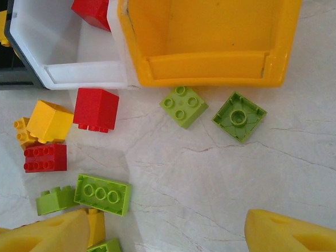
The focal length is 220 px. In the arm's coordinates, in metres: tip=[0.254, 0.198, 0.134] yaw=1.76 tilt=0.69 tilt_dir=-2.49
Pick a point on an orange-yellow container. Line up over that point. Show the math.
Orange-yellow container: pixel (205, 68)
Going straight down, the gripper lands at: (212, 193)
Offset right in the picture ≈ 0.006 m (measured in the arm's xy plane; from this camera angle, the point appears left of the landing spot)
Offset up in the picture ≈ 0.102 m
Picture right, in the arm's axes = (cos(yaw), sin(yaw)) = (cos(1.76), sin(1.76)) = (-0.188, 0.982)
Picture up, in the arm's axes = (-sin(yaw), cos(yaw)) = (-0.982, -0.188)
Move = offset right · picture right + offset up · picture up = 0.006 · (-0.188, 0.982) + 0.102 · (-0.982, -0.188) = (-0.101, -0.013) m
Target = tip + move = (0.254, 0.198) + (-0.101, -0.013) = (0.153, 0.185) m
Length of the move = √((-0.101)² + (-0.013)²) = 0.102 m
Lined up to begin with (within 0.02 m)? 0.102 ≥ 0.02, so no
